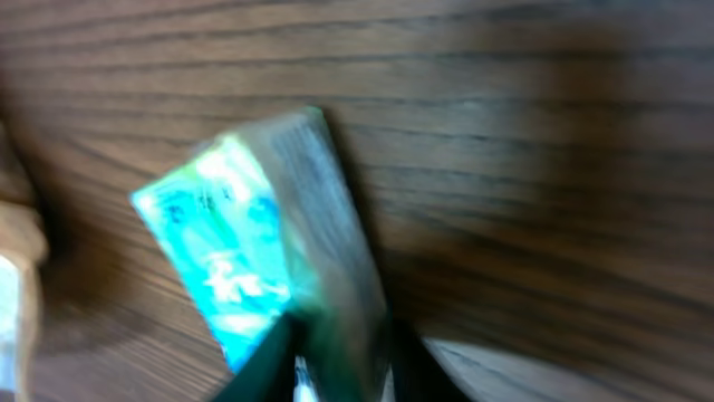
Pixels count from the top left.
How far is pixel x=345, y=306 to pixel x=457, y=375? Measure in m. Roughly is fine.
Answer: That's roughly 0.04 m.
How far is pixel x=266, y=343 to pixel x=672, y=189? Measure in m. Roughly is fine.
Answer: That's roughly 0.08 m.
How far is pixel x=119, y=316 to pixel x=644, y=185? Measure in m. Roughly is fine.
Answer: That's roughly 0.19 m.
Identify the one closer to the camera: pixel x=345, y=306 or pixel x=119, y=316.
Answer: It's pixel x=345, y=306.
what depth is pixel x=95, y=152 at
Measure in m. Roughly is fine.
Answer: That's 0.13 m.
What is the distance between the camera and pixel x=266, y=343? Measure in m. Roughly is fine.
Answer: 0.07 m or so.
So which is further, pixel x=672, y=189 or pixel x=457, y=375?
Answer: Probably pixel x=457, y=375.
